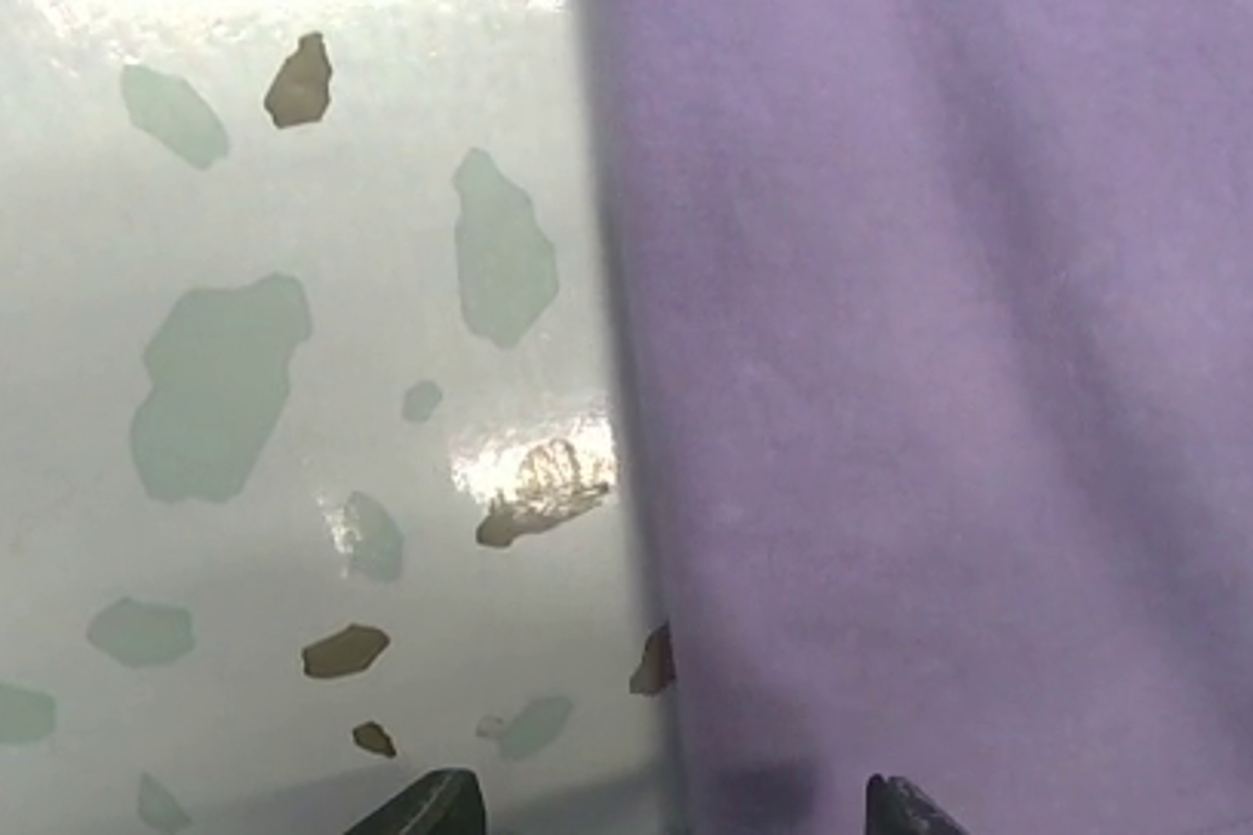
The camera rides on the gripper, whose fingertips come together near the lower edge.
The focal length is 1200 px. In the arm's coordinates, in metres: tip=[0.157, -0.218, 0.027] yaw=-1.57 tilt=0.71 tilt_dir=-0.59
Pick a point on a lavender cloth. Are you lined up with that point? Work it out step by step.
Lavender cloth: at (971, 130)
Going straight down, the gripper lands at: (610, 740)
Gap right in the picture ≈ 0.051 m
Gap up in the picture ≈ 0.082 m
Picture right, in the arm's axes = (cos(yaw), sin(yaw)) = (cos(-1.57), sin(-1.57)) = (0.001, -1.000)
Picture up, in the arm's axes = (-sin(yaw), cos(yaw)) = (1.000, 0.001)
Move = gap right × picture right + gap up × picture up = 0.051 × (0.001, -1.000) + 0.082 × (1.000, 0.001) = (0.082, -0.051) m
Target = tip + move = (0.157, -0.218) + (0.082, -0.051) = (0.239, -0.269) m
Distance to move = √(0.082² + (-0.051)²) = 0.097 m
Lined up (within 0.02 m)? 0.097 ≥ 0.02, so no
